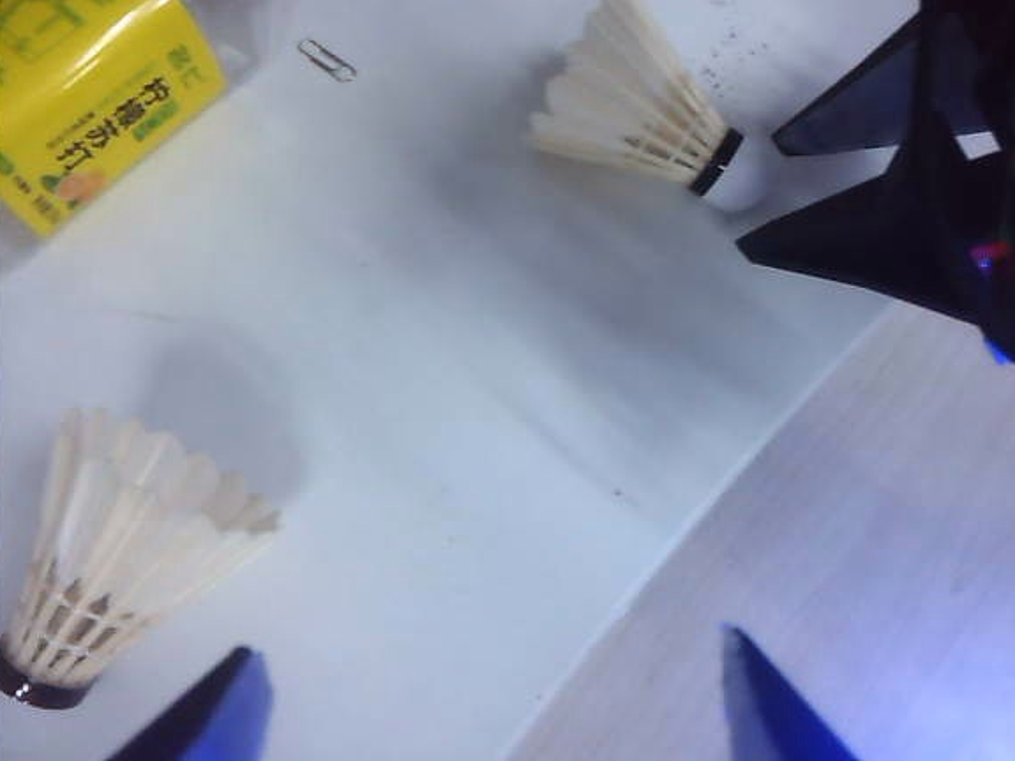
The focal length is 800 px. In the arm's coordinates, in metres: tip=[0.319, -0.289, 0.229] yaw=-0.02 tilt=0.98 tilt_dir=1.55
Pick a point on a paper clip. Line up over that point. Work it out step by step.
Paper clip: at (325, 57)
Spot straight below the gripper: (524, 713)
Gap right in the image ≈ -0.091 m
Gap up in the image ≈ 0.234 m
Image right, in the arm's axes = (cos(yaw), sin(yaw)) = (cos(-0.02), sin(-0.02)) = (1.000, -0.020)
Image up, in the arm's axes = (-sin(yaw), cos(yaw)) = (0.020, 1.000)
Move = gap right · image right + gap up · image up = -0.091 · (1.000, -0.020) + 0.234 · (0.020, 1.000) = (-0.086, 0.236) m
Goal = tip + move = (0.319, -0.289) + (-0.086, 0.236) = (0.233, -0.053) m
Length of the move = √((-0.086)² + 0.236²) = 0.251 m
Already lined up (within 0.02 m)? 0.251 ≥ 0.02, so no
